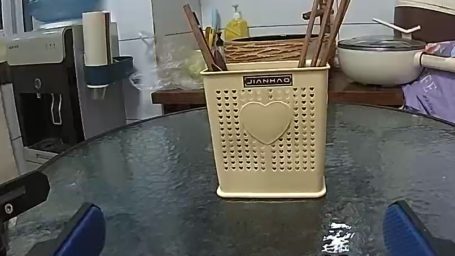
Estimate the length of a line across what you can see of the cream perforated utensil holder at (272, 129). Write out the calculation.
Real span: about 12.9 cm
Opposite edges: (211, 131), (325, 128)
Span in the image = sqrt((325 - 211)^2 + (131 - 128)^2) = 114 px
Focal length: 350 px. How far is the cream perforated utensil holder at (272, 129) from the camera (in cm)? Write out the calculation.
Depth = focal length * real span / span in the image = 350 * 12.9 / 114 = 39.6 cm
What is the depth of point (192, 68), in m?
1.170
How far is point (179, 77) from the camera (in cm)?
117.0
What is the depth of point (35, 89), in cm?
101.9
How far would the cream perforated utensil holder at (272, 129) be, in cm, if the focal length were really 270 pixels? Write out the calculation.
Depth = focal length * real span / span in the image = 270 * 12.9 / 114 = 30.6 cm
